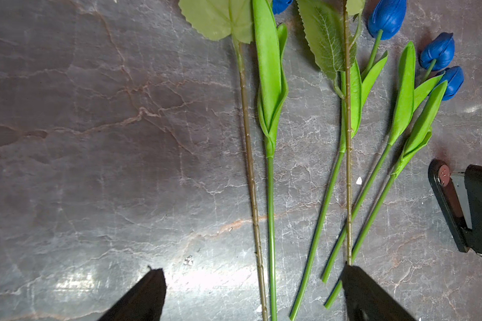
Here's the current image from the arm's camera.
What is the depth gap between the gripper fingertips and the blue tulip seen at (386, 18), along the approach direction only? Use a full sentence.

The fingertips would come level with the blue tulip seen at (386, 18) after a forward move of 192 mm.

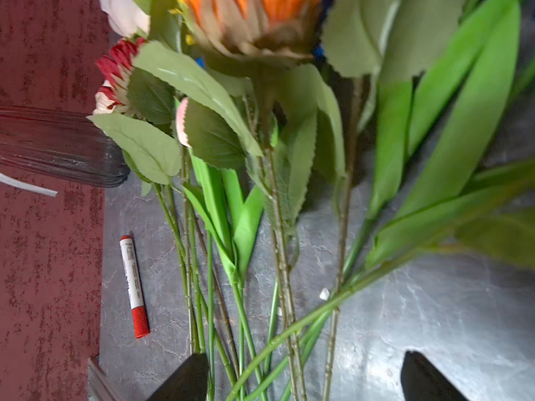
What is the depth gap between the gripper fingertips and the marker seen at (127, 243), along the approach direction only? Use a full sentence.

The fingertips would come level with the marker seen at (127, 243) after a forward move of 273 mm.

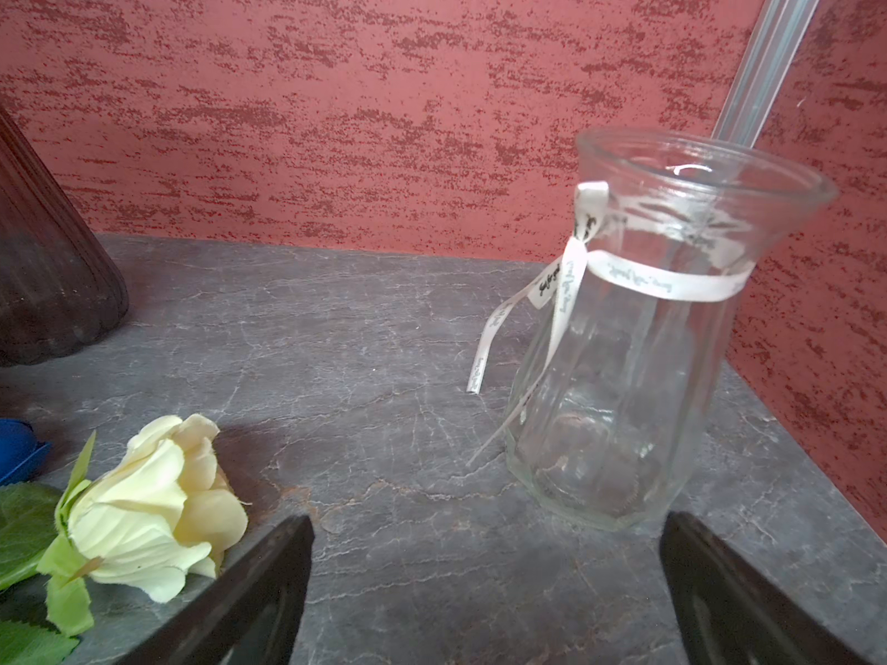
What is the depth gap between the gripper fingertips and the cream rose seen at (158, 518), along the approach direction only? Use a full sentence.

The fingertips would come level with the cream rose seen at (158, 518) after a forward move of 35 mm.

